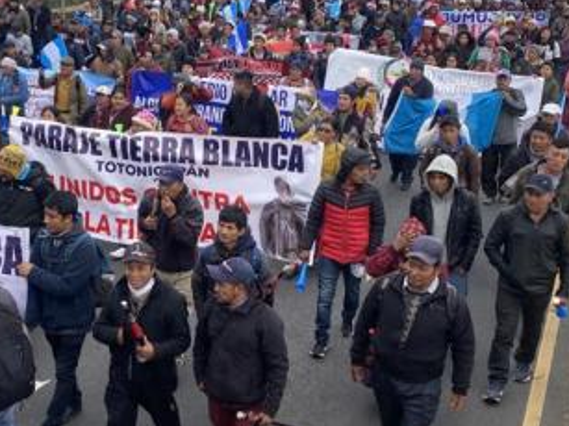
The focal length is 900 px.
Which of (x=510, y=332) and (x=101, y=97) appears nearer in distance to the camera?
(x=510, y=332)

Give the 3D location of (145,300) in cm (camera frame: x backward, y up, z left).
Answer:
(-506, -50, 79)

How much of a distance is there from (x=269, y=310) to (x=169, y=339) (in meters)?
0.63

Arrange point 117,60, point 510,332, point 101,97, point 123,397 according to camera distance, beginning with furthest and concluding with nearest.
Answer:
1. point 117,60
2. point 101,97
3. point 510,332
4. point 123,397

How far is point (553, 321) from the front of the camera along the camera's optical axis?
867 centimetres

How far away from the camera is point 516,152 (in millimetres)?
10385

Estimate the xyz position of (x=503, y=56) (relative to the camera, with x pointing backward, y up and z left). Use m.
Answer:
(-14.57, 2.42, -3.36)

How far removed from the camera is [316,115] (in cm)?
1083

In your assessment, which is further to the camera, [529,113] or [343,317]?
[529,113]

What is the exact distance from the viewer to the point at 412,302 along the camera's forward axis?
525 centimetres

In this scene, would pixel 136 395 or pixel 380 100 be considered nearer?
pixel 136 395

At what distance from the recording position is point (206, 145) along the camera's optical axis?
891cm

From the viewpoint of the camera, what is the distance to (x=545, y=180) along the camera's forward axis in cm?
659

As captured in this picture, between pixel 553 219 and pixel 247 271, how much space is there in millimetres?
3017

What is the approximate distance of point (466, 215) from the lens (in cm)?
703

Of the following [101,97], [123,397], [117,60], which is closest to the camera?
[123,397]

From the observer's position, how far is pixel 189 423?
6356 mm

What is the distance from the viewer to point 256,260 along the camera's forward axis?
5923 mm

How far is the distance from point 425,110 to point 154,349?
7515 millimetres

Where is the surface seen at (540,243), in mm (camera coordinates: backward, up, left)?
(-6740, -226, -1828)

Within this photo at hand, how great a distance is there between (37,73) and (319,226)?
7.33 m

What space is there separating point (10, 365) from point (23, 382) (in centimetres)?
14

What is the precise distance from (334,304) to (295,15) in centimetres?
1332
